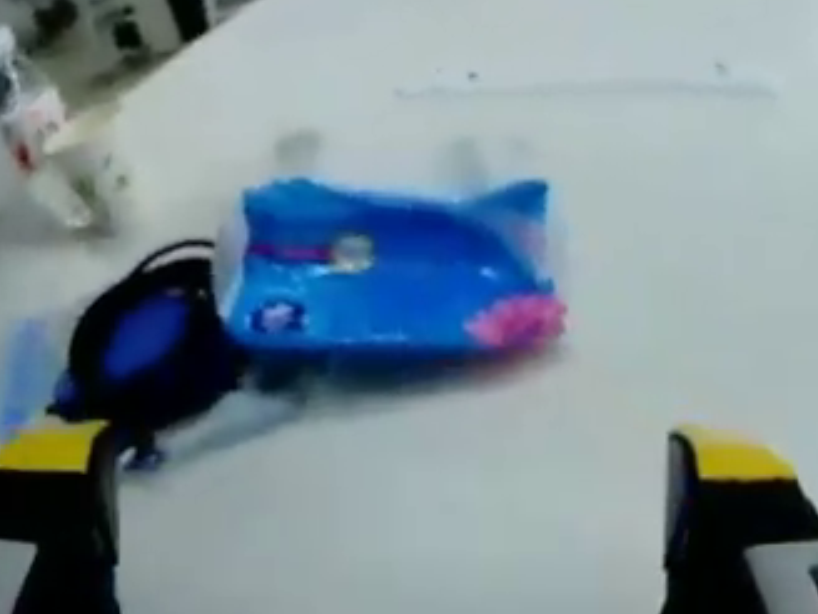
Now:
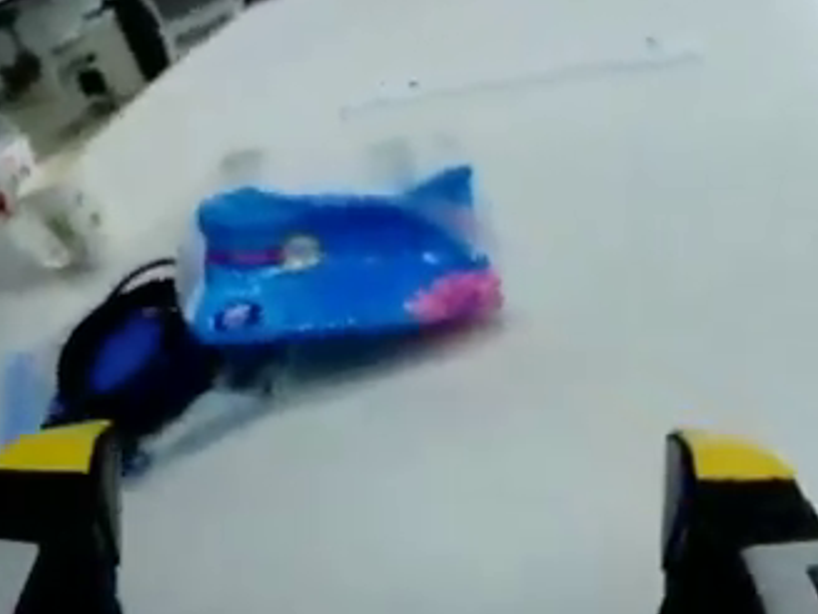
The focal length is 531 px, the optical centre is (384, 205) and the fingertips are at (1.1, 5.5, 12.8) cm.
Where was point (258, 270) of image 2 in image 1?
[303, 268]
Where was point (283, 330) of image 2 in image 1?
[326, 341]
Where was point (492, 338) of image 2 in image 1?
[551, 366]
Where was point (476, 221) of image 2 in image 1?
[546, 241]
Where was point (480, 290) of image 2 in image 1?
[543, 318]
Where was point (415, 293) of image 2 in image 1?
[475, 313]
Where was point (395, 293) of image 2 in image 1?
[452, 310]
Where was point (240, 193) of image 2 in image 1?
[293, 184]
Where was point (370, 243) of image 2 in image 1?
[425, 249]
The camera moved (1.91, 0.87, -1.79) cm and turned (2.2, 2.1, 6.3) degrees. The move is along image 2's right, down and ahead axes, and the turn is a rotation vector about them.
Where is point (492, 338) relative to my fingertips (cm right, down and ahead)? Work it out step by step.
In image 1: (551, 366)
Lens distortion: too large to triangulate
Estimated depth ≈ 21.4 cm
Right of the camera ≈ 4.5 cm
Down from the camera ≈ 5.6 cm
From the fingertips = (right, down, depth) - fingertips = (4.5, 5.6, 21.4) - (1.1, 5.5, 12.8) = (3.4, 0.1, 8.6) cm
Between the fingers? no
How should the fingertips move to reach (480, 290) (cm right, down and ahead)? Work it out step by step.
In image 1: (543, 318)
Lens distortion: too large to triangulate
Estimated depth ≈ 21.0 cm
Right of the camera = (x - centre x) · depth / focal length = (480 - 384) · 21.0 / 531 = 3.8 cm
Down from the camera = (y - centre y) · depth / focal length = (290 - 205) · 21.0 / 531 = 3.4 cm
From the fingertips = (right, down, depth) - fingertips = (3.8, 3.4, 21.0) - (1.1, 5.5, 12.8) = (2.7, -2.1, 8.2) cm
Between the fingers? no
